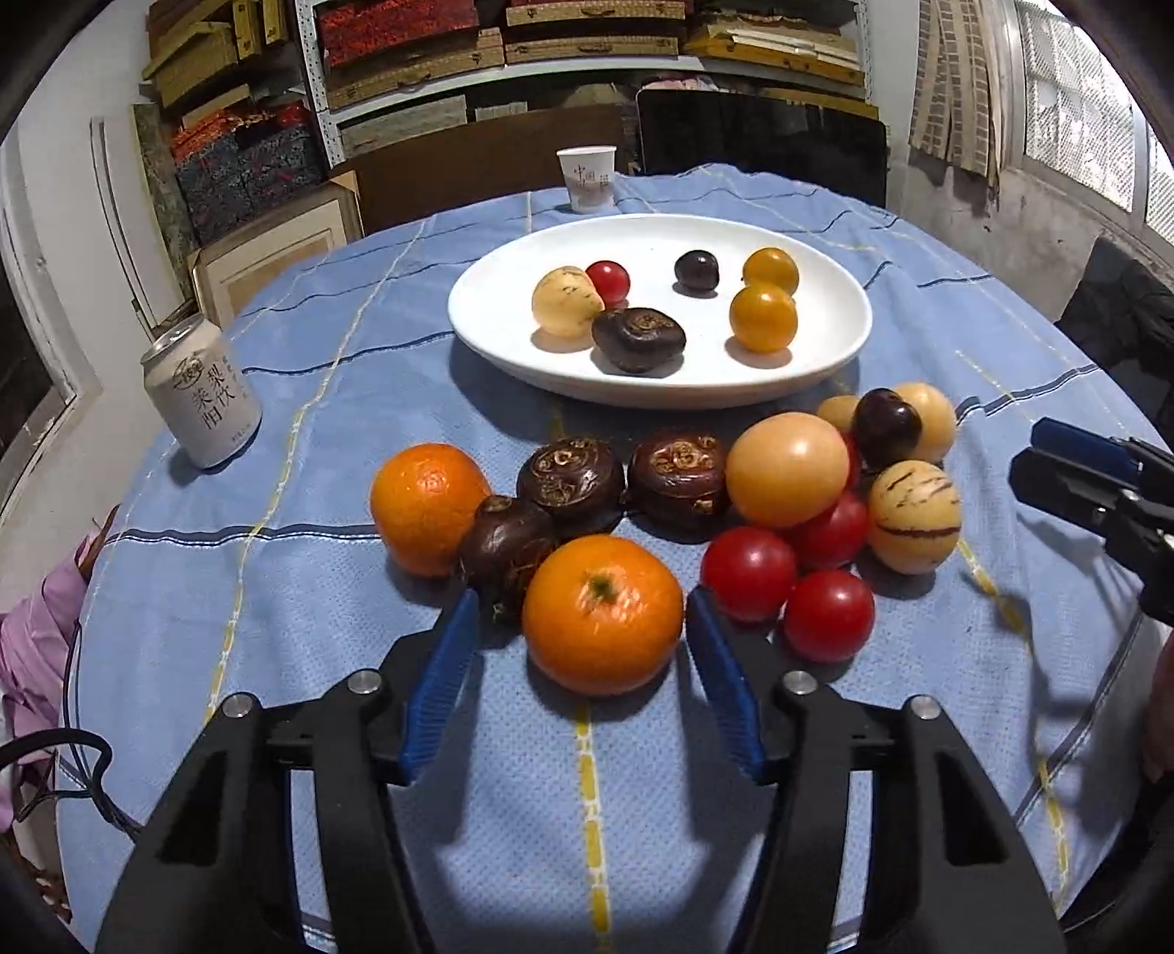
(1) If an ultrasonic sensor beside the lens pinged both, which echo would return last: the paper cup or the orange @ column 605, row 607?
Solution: the paper cup
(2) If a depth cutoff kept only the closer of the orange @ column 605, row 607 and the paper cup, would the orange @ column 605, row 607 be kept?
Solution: yes
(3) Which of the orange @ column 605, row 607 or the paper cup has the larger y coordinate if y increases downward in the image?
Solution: the orange
